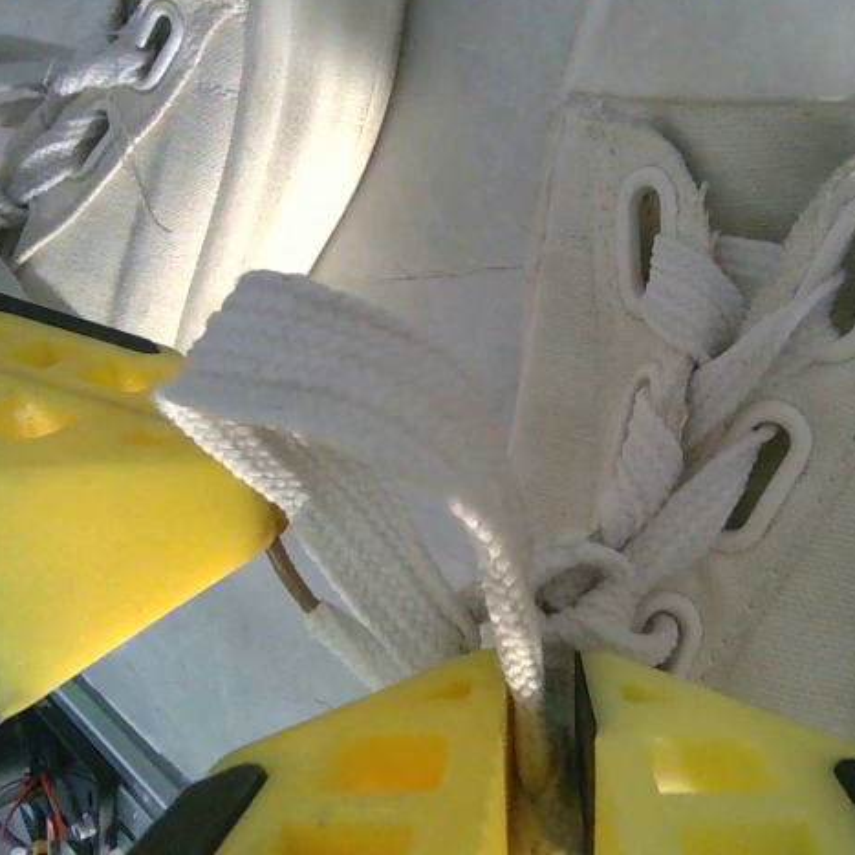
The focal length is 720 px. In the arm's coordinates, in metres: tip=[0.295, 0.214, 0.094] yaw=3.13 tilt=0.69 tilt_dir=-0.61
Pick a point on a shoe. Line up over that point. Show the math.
Shoe: at (189, 151)
Going straight down, the gripper lands at: (548, 689)
Error right in the picture ~ -0.136 m
Error up in the picture ~ 0.098 m
Picture right, in the arm's axes = (cos(yaw), sin(yaw)) = (cos(3.13), sin(3.13)) = (-1.000, 0.012)
Picture up, in the arm's axes = (-sin(yaw), cos(yaw)) = (-0.012, -1.000)
Move = error right * picture right + error up * picture up = -0.136 * (-1.000, 0.012) + 0.098 * (-0.012, -1.000) = (0.135, -0.100) m
New position = tip + move = (0.295, 0.214) + (0.135, -0.100) = (0.430, 0.114) m
Length of the move = sqrt(0.135**2 + (-0.100)**2) = 0.168 m
Lined up before moving (within 0.02 m)? 0.168 >= 0.02, so no
